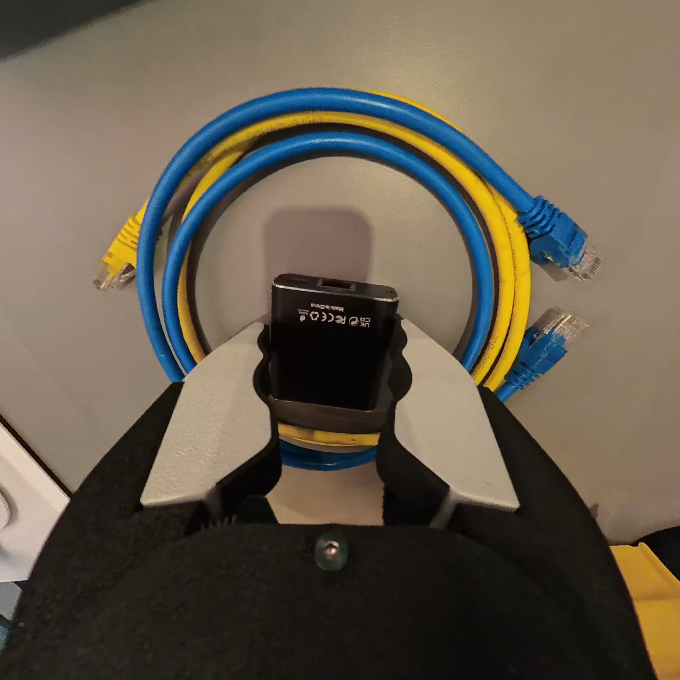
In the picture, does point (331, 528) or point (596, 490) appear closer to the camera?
point (331, 528)

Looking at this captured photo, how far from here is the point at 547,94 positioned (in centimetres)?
10.7

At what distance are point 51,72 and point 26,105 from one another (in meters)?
0.017

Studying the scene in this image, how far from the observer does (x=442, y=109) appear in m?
0.110

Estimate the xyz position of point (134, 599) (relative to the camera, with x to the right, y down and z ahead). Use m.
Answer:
(-0.030, 0.038, 0.043)

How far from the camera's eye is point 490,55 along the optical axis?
103 mm

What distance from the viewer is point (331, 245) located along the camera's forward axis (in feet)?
0.431

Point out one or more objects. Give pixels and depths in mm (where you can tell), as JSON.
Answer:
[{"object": "yellow plug", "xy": [120, 254], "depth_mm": 123}, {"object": "small black switch", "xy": [332, 353], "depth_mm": 130}, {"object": "yellow cord", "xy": [364, 125]}, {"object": "grey table", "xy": [98, 125], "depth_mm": 116}, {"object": "coiled blue cord", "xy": [326, 106]}]

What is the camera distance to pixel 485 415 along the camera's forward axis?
8.1 centimetres

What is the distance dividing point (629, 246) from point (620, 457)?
12.3 cm

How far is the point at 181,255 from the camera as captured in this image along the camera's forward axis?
118 millimetres

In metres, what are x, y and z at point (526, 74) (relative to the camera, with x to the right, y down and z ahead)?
(0.064, -0.092, 0.105)

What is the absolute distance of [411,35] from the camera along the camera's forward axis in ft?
0.334

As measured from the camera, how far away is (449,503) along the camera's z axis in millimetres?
61

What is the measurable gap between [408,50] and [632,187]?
99 millimetres

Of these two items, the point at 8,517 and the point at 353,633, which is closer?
the point at 353,633

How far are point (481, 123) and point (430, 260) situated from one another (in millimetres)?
51
